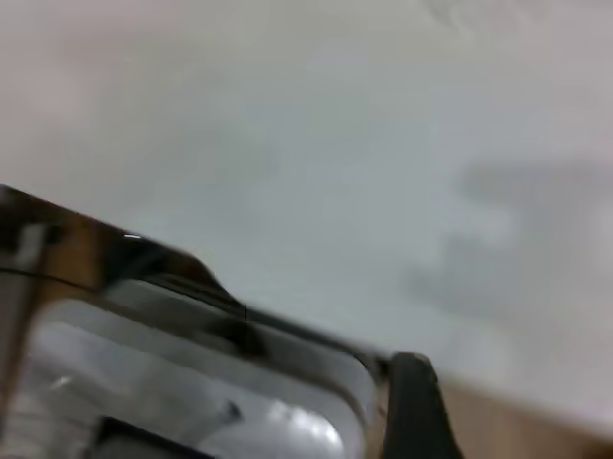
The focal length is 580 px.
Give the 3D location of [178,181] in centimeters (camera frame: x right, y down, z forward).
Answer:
(-10.1, -4.4, 48.0)

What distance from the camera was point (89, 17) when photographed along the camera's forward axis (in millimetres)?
483

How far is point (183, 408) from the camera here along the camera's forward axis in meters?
0.69

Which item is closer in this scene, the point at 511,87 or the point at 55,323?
the point at 511,87

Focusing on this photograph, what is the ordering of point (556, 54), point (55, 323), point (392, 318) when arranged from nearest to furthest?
point (556, 54) → point (392, 318) → point (55, 323)

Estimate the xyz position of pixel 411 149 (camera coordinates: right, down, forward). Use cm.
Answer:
(8.2, -6.4, 43.6)

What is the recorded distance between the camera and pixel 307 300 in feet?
1.53

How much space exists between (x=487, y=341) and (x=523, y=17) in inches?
9.23

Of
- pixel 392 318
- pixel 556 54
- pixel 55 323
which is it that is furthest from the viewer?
pixel 55 323

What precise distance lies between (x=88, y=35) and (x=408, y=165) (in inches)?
11.16

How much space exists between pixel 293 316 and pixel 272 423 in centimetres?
25.7

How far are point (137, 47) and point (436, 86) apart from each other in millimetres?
240

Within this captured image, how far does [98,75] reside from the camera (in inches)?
19.16

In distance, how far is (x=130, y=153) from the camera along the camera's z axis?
48.7 centimetres

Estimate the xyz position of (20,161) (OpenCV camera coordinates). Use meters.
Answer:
(-0.244, -0.064, 0.511)

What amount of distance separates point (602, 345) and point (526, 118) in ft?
0.57

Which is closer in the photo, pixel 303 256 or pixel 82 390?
pixel 303 256

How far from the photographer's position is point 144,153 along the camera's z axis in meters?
0.48

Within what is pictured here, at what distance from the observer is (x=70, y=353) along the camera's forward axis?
2.324 ft

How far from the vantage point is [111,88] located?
48.5 cm

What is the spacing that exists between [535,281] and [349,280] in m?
0.14

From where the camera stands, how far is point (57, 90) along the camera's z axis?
49.6 cm

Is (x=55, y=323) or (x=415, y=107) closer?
(x=415, y=107)
